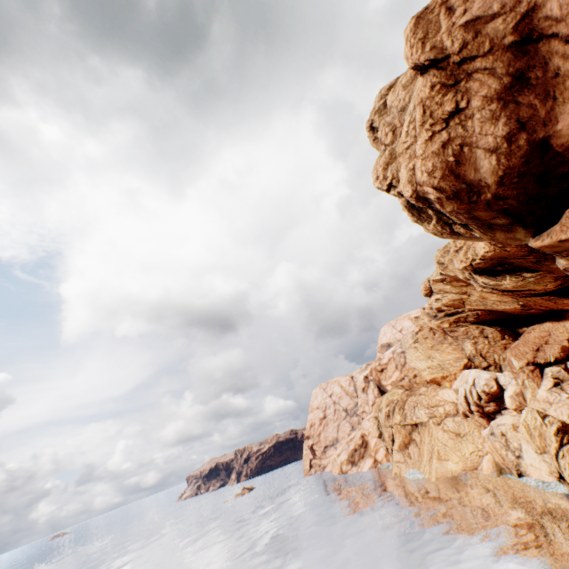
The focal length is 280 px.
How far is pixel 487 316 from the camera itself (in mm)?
49969

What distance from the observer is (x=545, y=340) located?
3991 centimetres

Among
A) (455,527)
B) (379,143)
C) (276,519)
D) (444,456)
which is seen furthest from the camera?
(276,519)

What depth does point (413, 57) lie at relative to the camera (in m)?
15.3

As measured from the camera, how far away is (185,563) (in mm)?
53656

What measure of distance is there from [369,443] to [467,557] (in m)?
56.5

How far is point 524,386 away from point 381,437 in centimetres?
3817

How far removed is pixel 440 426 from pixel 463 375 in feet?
36.7

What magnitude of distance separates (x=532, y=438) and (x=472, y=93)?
121 feet

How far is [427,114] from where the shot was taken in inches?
612

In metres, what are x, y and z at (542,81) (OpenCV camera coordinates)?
(10.79, -8.49, 11.89)

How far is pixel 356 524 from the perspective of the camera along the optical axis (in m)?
42.1

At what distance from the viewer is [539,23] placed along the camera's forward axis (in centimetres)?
1139

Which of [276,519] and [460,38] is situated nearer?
[460,38]

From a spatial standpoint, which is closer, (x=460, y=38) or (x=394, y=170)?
(x=460, y=38)

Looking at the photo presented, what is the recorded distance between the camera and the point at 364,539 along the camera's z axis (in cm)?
3684

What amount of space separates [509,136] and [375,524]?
48814mm

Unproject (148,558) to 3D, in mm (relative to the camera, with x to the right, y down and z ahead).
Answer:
(-31691, 64110, 66500)

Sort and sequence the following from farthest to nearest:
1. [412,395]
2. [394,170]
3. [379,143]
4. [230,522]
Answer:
[230,522], [412,395], [379,143], [394,170]

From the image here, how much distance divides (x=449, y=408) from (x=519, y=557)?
36.9 m

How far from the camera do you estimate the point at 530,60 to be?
12.0 m

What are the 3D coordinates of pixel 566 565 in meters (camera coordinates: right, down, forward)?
(20.91, 20.85, 21.08)

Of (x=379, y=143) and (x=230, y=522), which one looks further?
(x=230, y=522)
